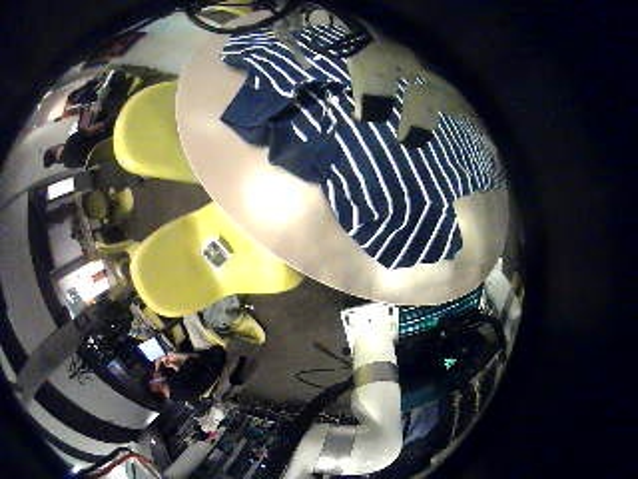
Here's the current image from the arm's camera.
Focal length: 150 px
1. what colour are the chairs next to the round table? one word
Yellow
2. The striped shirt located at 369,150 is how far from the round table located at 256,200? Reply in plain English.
The 3D distance between the round table located at 256,200 and the striped shirt located at 369,150 comes to 18.8 cm.
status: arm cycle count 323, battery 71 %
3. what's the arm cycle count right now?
The arm cycle count is 323.
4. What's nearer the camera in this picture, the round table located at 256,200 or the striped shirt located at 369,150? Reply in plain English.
Depth-wise, of the round table located at 256,200 and the striped shirt located at 369,150, the nearer is the striped shirt.
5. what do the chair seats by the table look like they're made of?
They look like moulded plastic.
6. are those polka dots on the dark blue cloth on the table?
No, it has white stripes.
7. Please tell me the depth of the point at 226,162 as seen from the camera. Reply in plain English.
The z-distance from the camera to the point at 226,162 is 23.1 cm.
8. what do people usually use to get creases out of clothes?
An iron or a steamer
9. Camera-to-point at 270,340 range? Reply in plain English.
The depth at the point at 270,340 is 164.9 cm.
